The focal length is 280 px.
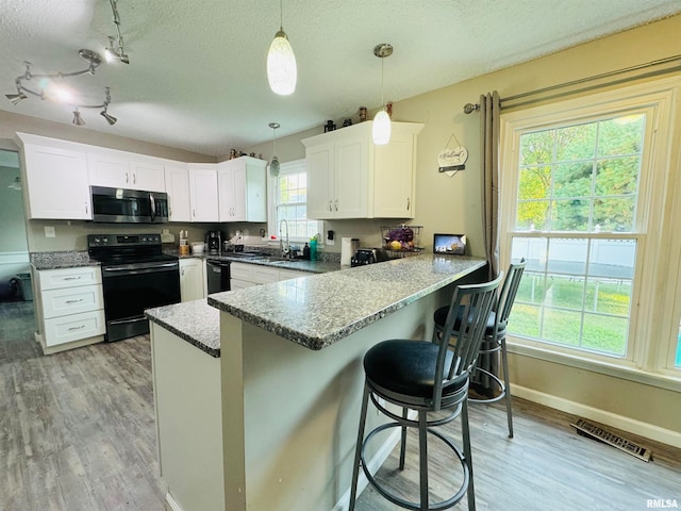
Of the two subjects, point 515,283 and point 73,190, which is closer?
point 515,283

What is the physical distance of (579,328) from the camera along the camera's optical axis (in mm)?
2018

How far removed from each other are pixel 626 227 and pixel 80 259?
513cm

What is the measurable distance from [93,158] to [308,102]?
8.56 ft

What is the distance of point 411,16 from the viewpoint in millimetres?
1613

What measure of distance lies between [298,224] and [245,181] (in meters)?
0.94

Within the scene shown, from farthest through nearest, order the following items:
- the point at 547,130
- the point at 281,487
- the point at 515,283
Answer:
the point at 547,130 → the point at 515,283 → the point at 281,487

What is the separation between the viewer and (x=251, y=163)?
388 centimetres

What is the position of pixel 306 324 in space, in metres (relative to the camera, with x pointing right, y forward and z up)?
(-0.08, 0.71, -0.17)

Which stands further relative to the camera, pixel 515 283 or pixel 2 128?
pixel 2 128

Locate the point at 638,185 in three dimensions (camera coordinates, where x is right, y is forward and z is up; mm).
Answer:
(1861, 1763, 435)

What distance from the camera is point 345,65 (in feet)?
6.88

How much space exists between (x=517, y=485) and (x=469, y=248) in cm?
156

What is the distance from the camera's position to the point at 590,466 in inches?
61.7

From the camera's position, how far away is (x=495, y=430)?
185 centimetres

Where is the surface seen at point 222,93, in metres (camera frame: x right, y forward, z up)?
(-1.05, 2.52, 1.45)

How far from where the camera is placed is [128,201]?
11.5 ft

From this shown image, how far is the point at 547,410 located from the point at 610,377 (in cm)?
46

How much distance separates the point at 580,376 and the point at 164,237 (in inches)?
195

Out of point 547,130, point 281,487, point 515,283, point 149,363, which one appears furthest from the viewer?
point 149,363

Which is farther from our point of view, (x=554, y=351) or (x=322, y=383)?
(x=554, y=351)

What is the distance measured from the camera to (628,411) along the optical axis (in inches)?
72.3

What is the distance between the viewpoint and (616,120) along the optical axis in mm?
1813
